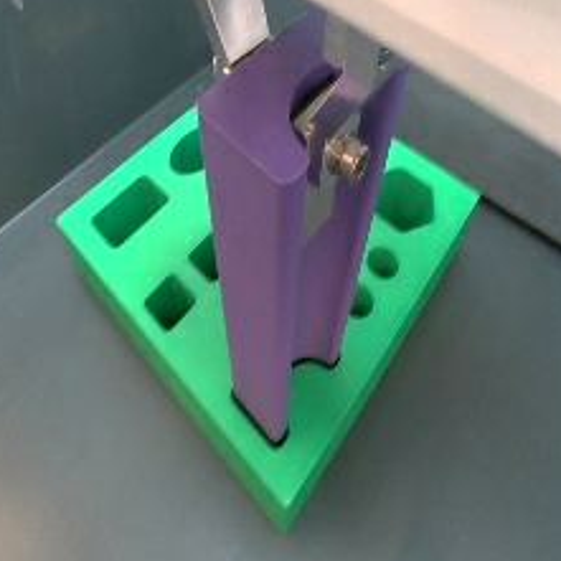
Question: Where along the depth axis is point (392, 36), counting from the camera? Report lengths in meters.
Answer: 0.073 meters

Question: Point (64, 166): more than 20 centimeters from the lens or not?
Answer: yes

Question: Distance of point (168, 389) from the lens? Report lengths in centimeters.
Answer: 28.1 centimeters

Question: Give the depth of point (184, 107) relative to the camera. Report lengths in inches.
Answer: 17.1 inches

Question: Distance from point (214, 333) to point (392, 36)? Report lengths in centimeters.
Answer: 19.3 centimeters

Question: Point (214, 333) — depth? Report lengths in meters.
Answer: 0.246 meters

